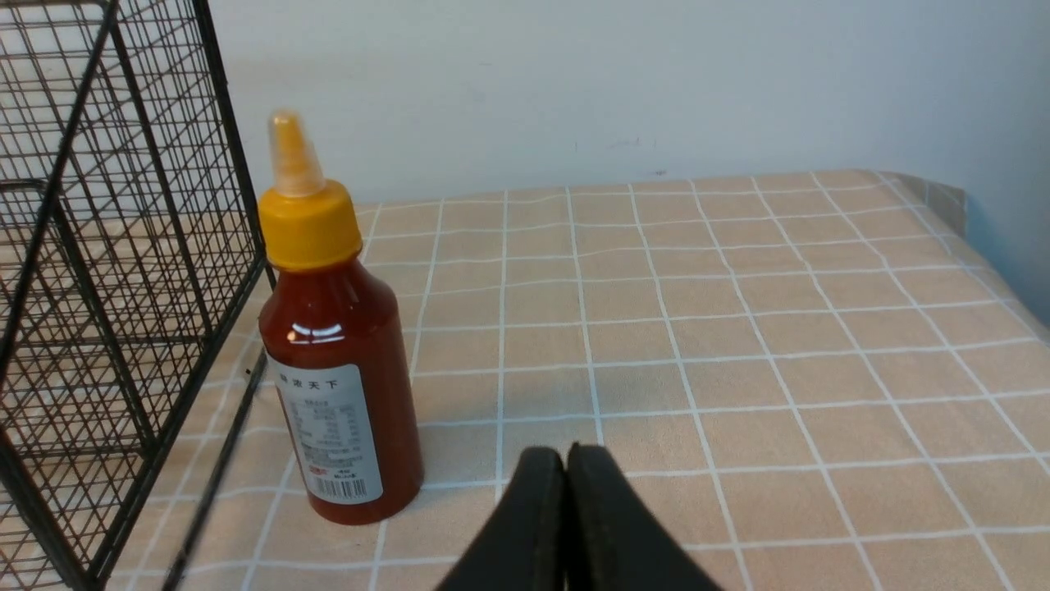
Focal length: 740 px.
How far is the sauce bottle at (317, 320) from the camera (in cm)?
26.4
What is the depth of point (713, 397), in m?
0.368
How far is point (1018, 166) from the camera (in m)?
0.597
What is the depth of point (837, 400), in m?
0.363
